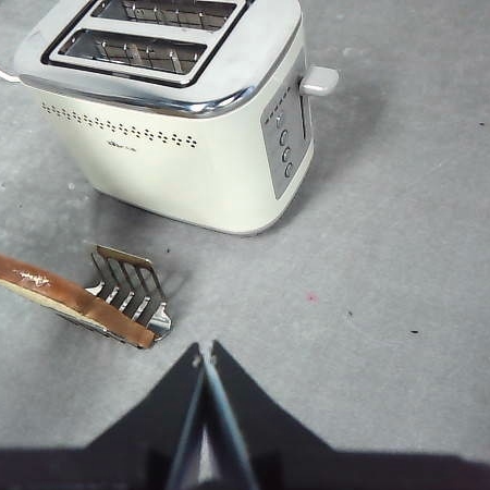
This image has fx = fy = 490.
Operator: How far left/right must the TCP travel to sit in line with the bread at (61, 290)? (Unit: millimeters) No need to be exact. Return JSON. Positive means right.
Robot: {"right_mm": -103}
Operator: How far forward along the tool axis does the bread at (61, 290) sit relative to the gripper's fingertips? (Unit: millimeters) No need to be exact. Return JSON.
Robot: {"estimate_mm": 214}
